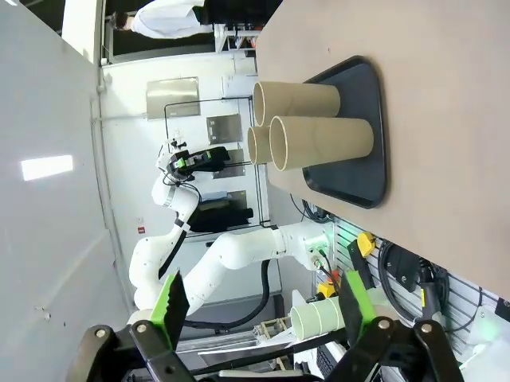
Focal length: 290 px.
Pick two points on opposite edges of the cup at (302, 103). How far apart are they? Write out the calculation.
Real size ≈ 16.9 cm
Edge pixels: (253, 103), (339, 103)
Apparent size = 339 − 253 = 86 px
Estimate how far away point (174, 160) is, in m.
0.959
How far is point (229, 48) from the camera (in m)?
3.506
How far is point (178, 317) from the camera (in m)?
0.122
